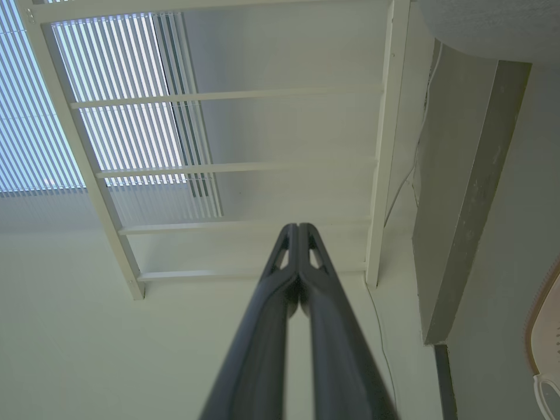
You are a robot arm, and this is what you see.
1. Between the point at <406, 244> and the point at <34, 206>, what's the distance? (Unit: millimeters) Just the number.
1516
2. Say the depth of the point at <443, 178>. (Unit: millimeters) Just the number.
793
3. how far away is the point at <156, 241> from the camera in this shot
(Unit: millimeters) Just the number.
1110
